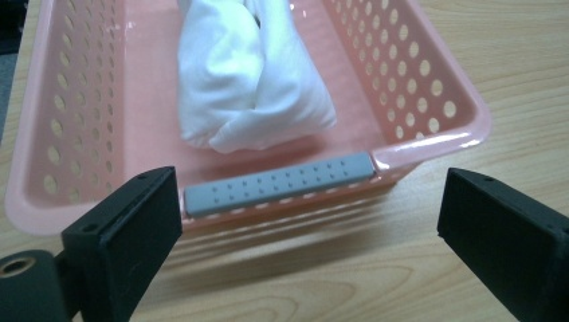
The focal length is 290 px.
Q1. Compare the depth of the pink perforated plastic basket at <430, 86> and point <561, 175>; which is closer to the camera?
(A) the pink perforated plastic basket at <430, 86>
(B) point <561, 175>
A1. A

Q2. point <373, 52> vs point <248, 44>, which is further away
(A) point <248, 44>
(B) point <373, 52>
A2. B

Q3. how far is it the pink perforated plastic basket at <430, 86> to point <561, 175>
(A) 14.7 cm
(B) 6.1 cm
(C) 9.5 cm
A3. A

